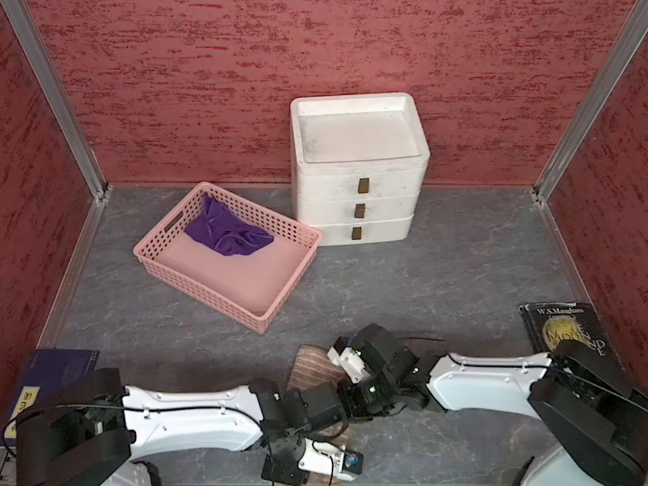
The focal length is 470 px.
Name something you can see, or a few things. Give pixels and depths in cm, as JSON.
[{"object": "purple dishcloth", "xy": [219, 228], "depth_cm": 110.0}, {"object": "white three-drawer organizer", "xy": [356, 190], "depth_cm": 97.7}, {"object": "pink plastic basket", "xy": [252, 288], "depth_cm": 103.9}, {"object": "dark blue book", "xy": [71, 367], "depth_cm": 91.0}]
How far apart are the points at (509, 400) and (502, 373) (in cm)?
3.2
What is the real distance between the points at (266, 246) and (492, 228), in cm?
55.9
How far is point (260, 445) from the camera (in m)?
0.59
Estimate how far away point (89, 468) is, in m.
0.41
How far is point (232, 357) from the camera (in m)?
0.93
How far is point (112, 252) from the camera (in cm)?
110.3
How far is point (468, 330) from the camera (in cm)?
97.9
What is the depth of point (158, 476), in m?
0.69
